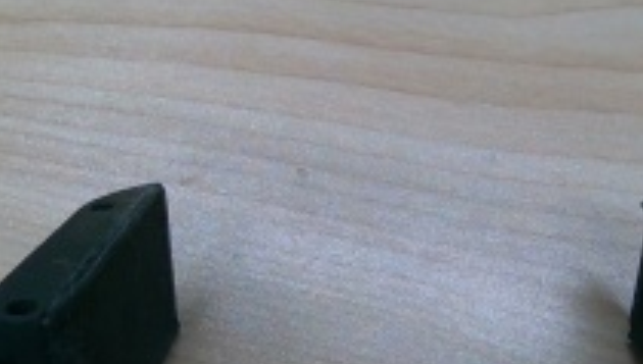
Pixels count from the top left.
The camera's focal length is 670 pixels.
1. At what distance from the camera does the spot at pixel <246, 362> appear in inches? Reply in plain English.
Close to 3.8 inches.
2. How far do you reckon the spot at pixel <365, 237> is from the spot at pixel <154, 191> in inches? Reply in plain English.
1.5 inches or so.
3. Please report the distance between the lens and the spot at pixel <169, 359>. Use inches. Reply in plain English.
3.9 inches, roughly.
4. which one is more distant the spot at pixel <365, 237> or the spot at pixel <154, 191>
Reply in plain English.
The spot at pixel <365, 237> sits farther back.
5. How far into the scene is the spot at pixel <393, 276>, counting from the camera in inches? Reply in plain English.
Roughly 4.1 inches from the viewpoint.
6. Find the distance between the spot at pixel <29, 53> and the camera. Use inches. Reply in plain English.
Around 5.1 inches.
7. Has the spot at pixel <491, 4> got more than 10 inches of space between it and the camera?
No.
